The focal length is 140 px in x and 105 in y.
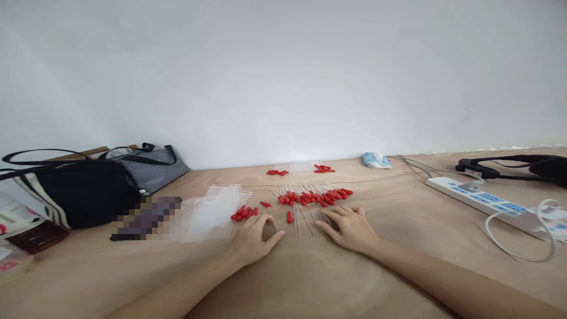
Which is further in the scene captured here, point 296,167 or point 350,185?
point 296,167

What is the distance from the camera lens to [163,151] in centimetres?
56.8

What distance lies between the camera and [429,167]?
1.917ft

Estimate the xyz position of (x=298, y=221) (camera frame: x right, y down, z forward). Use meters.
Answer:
(0.021, 0.200, 0.336)

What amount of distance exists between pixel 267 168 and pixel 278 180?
5.93 inches

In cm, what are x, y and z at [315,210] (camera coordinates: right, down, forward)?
(6.8, 17.8, 37.0)

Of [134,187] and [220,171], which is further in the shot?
[220,171]

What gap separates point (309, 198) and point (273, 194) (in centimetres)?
11.9

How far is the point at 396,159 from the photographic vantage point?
27.17 inches

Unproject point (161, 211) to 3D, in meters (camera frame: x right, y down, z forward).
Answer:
(-0.395, 0.212, 0.429)

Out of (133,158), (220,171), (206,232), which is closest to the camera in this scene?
(206,232)

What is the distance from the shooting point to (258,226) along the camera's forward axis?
27.7 cm

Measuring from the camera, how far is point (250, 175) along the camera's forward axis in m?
0.59

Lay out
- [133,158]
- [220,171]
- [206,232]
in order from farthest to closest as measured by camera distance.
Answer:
[220,171], [133,158], [206,232]

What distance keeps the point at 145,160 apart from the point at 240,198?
38.6 centimetres

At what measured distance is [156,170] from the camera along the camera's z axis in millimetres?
517

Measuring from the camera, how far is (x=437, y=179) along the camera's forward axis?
0.46 meters

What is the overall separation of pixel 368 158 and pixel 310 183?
0.32 meters

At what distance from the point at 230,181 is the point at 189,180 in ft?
0.62

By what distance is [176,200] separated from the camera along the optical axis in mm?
465

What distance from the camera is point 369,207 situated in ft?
1.24

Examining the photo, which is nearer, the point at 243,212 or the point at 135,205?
the point at 243,212

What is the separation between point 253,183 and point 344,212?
33.9 centimetres
